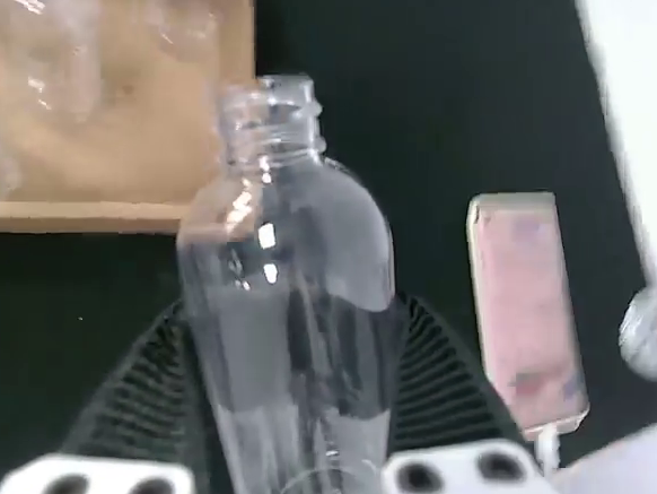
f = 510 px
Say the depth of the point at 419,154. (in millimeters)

It's roughly 350 mm from the lens.

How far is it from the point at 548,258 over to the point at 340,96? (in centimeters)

18.8 cm or so.

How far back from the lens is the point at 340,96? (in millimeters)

About 333 mm from the camera.

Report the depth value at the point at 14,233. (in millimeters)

Around 251 mm.

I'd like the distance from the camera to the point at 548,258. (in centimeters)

37.1 cm, roughly.

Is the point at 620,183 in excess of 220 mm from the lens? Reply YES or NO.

YES

